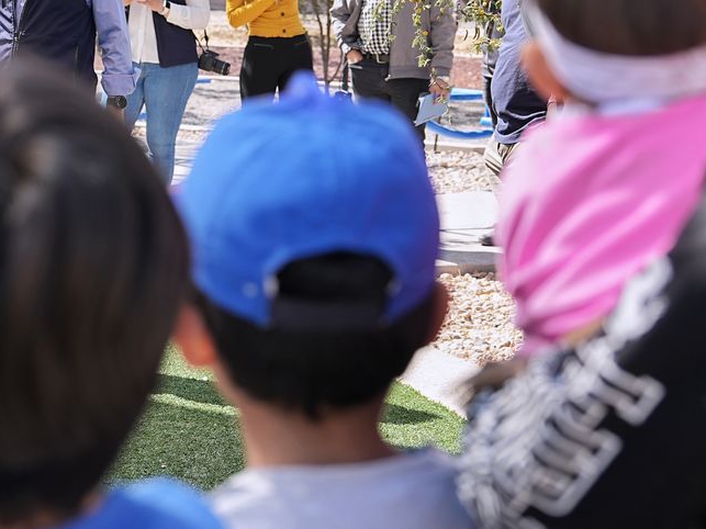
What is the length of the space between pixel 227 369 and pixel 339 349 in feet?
0.35

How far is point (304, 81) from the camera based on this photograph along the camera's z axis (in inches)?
54.5

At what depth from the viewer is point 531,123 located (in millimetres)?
5478

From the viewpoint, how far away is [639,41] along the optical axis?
117 centimetres

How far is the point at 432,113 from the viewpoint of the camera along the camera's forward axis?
835cm

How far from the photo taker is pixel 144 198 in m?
0.96

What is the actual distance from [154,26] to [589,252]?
7.12 metres

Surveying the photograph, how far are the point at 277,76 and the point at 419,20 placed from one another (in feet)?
3.50

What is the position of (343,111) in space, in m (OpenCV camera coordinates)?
(-0.01, -0.14, 1.35)

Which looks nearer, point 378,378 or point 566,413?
point 566,413

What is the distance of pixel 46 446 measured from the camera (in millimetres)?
937

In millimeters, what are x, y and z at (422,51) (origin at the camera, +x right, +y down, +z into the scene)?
(377, -1176, 8284)

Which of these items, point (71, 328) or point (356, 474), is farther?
point (356, 474)

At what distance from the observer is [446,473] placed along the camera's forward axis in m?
1.38

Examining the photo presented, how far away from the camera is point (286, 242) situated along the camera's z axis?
1.25 m

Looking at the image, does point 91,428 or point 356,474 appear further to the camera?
point 356,474

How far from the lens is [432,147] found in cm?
1284

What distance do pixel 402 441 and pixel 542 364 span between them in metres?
3.80

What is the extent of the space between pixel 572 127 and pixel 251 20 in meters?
7.71

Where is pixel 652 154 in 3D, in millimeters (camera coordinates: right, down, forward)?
(227, -85, 1174)

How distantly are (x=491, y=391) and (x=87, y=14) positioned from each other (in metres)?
4.99

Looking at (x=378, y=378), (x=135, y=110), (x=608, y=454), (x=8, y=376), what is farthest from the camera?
(x=135, y=110)

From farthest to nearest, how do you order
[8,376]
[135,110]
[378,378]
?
[135,110] → [378,378] → [8,376]
